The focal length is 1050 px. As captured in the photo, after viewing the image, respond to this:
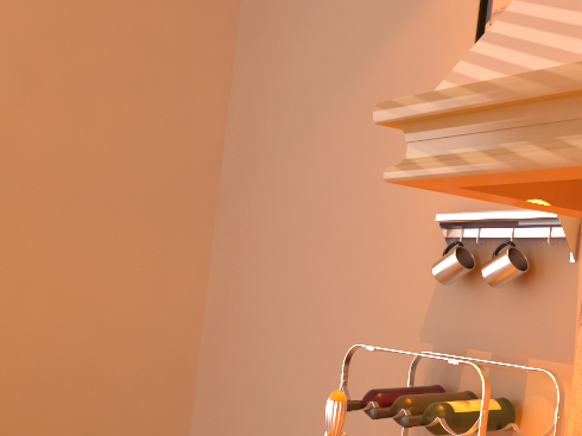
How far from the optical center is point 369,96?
3.09 m

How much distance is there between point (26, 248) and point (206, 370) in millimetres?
777

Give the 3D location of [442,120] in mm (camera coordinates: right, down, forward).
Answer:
(232, -149, 1675)

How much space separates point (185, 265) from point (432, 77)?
1.31 m

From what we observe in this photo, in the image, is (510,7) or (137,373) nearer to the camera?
(510,7)

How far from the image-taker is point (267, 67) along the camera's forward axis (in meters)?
3.66

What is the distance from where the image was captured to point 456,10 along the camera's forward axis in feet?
9.21

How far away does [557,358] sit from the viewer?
7.59ft

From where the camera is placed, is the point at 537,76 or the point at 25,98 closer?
the point at 537,76

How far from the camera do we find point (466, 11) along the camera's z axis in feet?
9.10

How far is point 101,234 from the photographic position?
3.63m

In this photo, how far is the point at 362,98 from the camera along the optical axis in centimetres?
312

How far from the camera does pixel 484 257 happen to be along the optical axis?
2567 mm

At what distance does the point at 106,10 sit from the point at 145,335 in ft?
3.74

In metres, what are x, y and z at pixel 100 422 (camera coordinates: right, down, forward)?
(-0.67, 0.71, 3.61)

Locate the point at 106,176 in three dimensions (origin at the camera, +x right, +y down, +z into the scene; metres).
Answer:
(-0.64, -0.15, 3.64)

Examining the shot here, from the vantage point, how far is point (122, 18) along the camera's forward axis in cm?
368

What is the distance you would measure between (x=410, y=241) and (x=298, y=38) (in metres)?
0.98

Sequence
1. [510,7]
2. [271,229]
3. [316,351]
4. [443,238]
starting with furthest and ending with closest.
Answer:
[271,229] > [316,351] > [443,238] > [510,7]

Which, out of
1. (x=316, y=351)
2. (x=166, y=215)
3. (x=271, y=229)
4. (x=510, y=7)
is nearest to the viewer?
(x=510, y=7)

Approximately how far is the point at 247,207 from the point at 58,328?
0.77 metres

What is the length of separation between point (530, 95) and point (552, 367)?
1010mm

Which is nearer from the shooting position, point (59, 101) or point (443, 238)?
point (443, 238)
